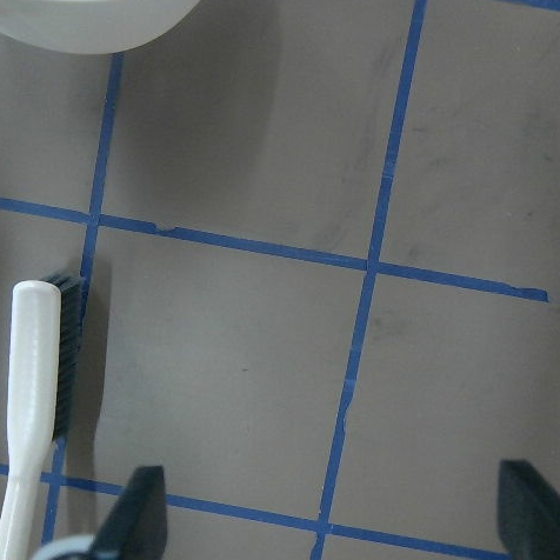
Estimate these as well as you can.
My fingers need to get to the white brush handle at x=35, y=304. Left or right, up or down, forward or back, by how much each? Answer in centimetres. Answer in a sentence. Measured from the fingertips in the gripper frame, the white brush handle at x=35, y=304 lies 20.9 centimetres to the left, 1.3 centimetres up and 26.4 centimetres forward.
